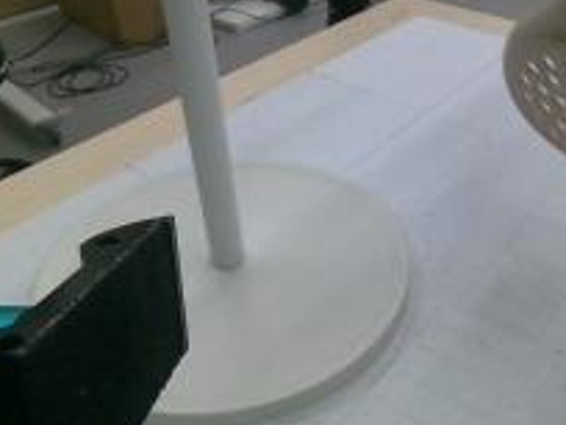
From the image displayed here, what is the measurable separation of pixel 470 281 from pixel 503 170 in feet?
0.405

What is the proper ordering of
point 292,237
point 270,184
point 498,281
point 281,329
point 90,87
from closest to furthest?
point 281,329
point 498,281
point 292,237
point 270,184
point 90,87

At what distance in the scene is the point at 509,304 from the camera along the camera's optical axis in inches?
12.79

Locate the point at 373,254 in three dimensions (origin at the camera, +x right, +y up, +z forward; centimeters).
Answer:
(5.4, -2.5, 35.3)

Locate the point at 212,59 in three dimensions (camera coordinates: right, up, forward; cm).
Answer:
(-3.1, 7.0, 28.7)

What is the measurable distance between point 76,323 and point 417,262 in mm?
308

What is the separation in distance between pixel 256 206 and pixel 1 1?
8.012 feet

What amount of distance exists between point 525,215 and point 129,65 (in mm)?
1945

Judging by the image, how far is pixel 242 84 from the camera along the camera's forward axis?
1.972 ft

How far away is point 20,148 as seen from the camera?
1.748m

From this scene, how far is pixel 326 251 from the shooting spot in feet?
1.172

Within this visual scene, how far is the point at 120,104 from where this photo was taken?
1920 millimetres

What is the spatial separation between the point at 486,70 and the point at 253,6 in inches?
79.05

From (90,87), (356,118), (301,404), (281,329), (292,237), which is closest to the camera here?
(301,404)

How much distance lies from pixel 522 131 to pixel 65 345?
465mm

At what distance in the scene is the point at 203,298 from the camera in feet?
1.101

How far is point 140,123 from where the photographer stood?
538mm

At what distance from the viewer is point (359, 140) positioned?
474mm

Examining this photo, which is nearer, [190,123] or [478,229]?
[190,123]

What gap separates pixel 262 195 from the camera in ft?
1.328

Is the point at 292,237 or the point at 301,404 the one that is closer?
the point at 301,404

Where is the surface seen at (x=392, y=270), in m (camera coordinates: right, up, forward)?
(0.063, -0.033, 0.340)

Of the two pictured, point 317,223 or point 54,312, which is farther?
point 317,223
